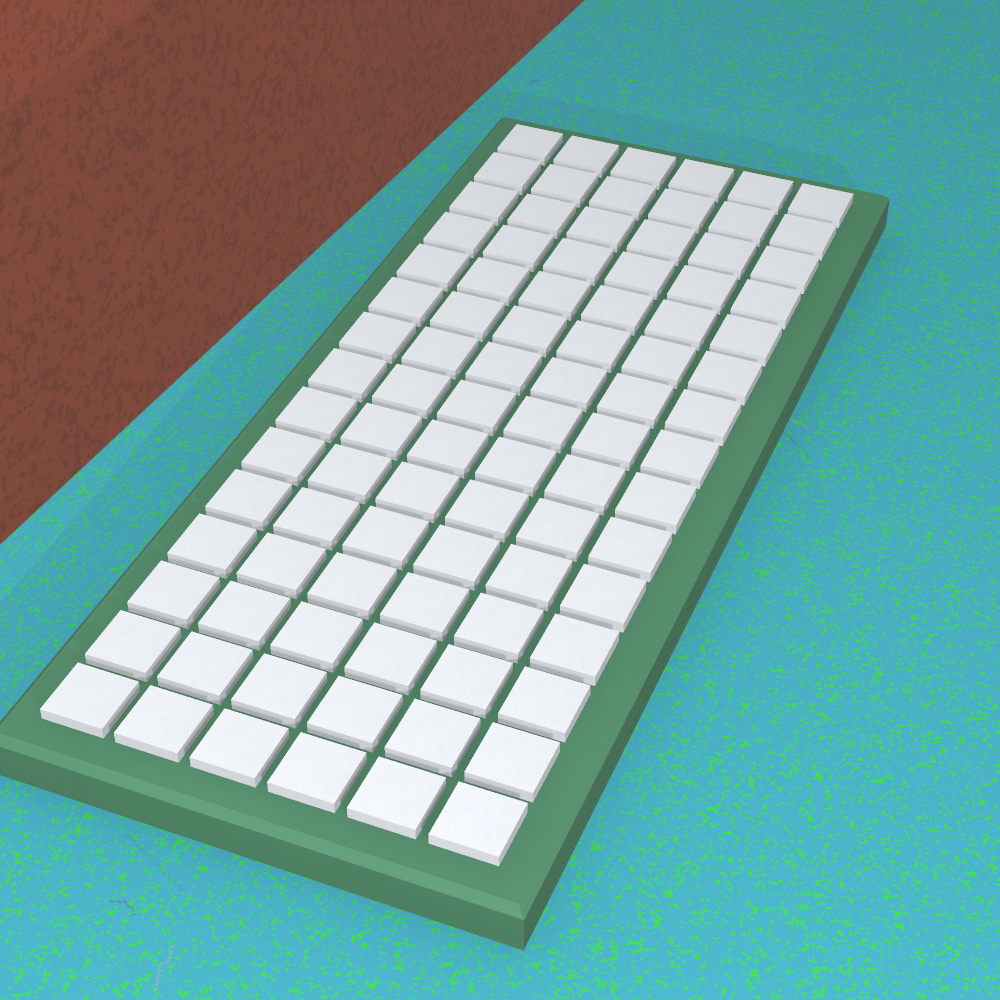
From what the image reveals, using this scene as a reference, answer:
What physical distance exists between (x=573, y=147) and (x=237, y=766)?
27.5 cm

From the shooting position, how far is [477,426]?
535 millimetres

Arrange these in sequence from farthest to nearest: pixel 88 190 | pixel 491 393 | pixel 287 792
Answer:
pixel 88 190 > pixel 491 393 > pixel 287 792

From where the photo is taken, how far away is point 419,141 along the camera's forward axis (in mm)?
1303

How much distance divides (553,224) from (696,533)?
141 millimetres

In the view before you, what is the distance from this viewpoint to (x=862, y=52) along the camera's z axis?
0.727 m

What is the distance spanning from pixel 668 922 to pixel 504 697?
6.4 cm

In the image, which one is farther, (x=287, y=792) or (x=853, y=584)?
(x=853, y=584)

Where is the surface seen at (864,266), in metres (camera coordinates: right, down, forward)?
(0.110, -0.071, 0.615)

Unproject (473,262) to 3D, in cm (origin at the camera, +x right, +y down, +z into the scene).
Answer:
(-0.8, -7.0, 59.8)

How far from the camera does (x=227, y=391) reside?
573mm

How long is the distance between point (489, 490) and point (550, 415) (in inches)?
1.37

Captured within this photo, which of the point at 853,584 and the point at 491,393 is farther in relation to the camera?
the point at 491,393

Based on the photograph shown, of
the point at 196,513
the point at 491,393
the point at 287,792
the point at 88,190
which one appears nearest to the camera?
the point at 287,792

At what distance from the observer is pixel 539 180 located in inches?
24.71

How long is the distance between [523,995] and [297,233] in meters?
0.830

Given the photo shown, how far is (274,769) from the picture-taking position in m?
0.445

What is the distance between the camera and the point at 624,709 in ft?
1.509

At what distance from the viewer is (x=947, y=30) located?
74.0 centimetres

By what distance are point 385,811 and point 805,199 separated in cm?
27.1

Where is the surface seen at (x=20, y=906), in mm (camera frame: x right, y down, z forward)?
(-102, 87, 434)

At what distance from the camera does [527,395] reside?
1.799ft

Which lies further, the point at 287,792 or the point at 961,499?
the point at 961,499
